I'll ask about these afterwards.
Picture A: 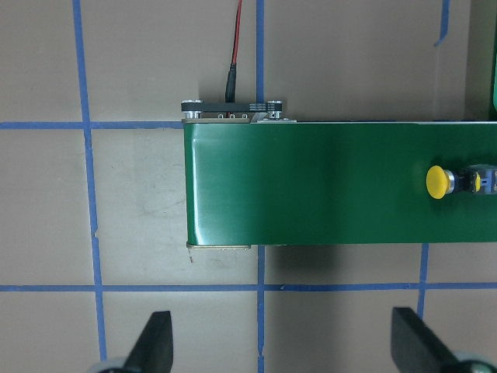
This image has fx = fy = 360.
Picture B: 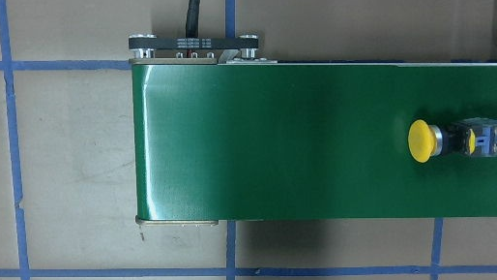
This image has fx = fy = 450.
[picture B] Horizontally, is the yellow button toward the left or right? Right
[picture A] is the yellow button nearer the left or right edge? Right
